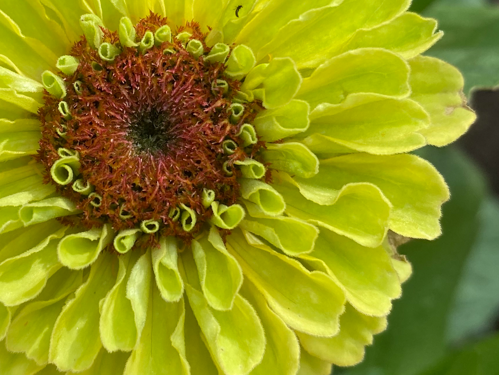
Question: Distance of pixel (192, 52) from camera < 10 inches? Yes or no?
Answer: Yes

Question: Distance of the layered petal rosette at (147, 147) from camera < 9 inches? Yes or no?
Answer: Yes

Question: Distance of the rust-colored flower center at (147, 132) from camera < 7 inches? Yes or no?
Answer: Yes

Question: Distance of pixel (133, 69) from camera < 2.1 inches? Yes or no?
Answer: No

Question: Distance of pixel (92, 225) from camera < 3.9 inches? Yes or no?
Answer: No

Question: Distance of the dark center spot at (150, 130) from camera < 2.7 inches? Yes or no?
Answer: No

